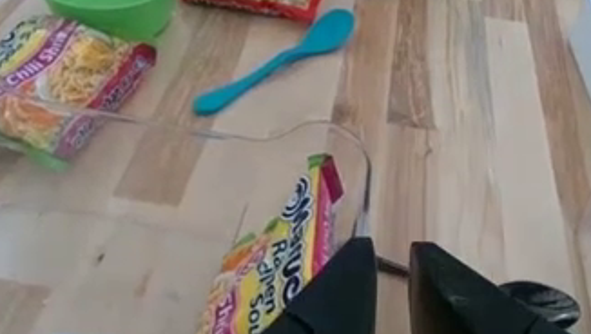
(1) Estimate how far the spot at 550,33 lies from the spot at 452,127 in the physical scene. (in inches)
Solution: 7.6
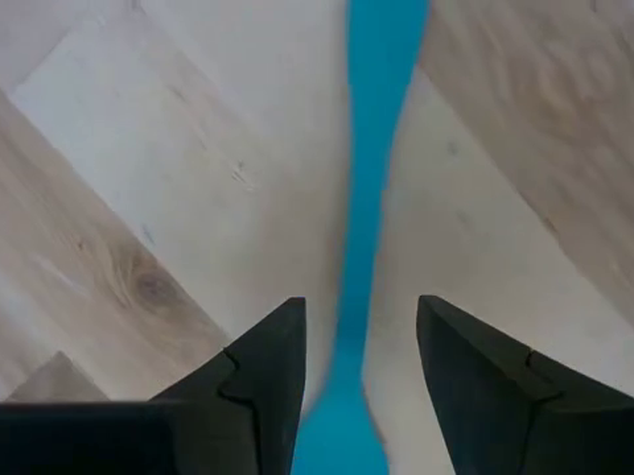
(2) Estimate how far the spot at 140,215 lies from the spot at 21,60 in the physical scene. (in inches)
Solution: 2.0
